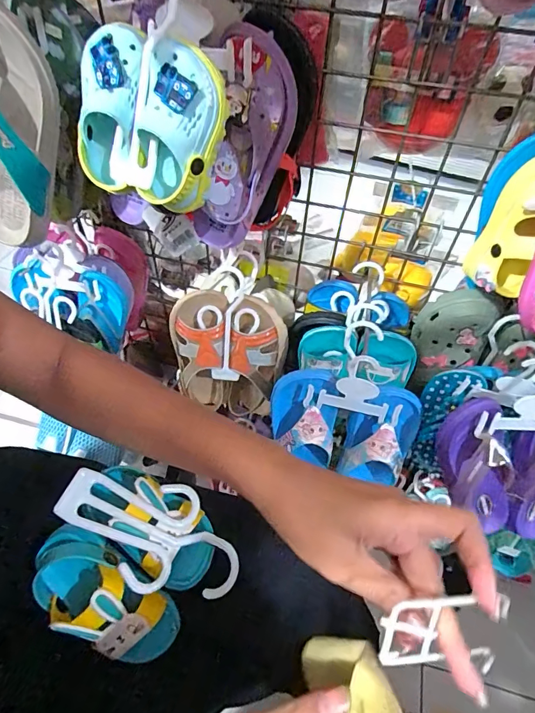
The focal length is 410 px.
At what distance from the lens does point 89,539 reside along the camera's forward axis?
1.146 ft

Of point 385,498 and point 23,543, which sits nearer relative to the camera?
point 385,498

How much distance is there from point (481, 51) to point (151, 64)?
1.129ft

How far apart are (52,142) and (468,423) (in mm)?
531

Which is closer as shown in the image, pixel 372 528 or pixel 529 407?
pixel 372 528

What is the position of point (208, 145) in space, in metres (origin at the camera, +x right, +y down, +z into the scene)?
(-0.048, -0.173, 0.334)

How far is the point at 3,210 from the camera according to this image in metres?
0.426

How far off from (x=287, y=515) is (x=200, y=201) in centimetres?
27.8

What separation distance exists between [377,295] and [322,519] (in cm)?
42.6

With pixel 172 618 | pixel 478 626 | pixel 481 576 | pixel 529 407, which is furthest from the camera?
pixel 478 626

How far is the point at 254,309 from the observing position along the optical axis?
1.846 feet

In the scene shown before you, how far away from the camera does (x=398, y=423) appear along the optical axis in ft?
1.655

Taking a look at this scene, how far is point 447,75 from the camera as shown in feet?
1.411

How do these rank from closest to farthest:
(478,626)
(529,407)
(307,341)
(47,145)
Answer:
(47,145) < (529,407) < (307,341) < (478,626)

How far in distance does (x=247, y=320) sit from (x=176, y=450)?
32.4 cm

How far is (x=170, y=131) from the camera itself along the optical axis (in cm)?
31.7

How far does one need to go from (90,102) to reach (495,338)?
1.767 feet

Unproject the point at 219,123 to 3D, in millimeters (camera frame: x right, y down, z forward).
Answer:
(-39, -188, 329)

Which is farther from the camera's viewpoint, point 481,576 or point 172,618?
point 172,618

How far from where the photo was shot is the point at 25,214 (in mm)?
427

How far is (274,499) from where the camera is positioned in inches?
9.58

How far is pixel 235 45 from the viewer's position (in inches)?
13.55

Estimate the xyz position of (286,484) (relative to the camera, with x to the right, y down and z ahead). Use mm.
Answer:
(11, 77, 245)
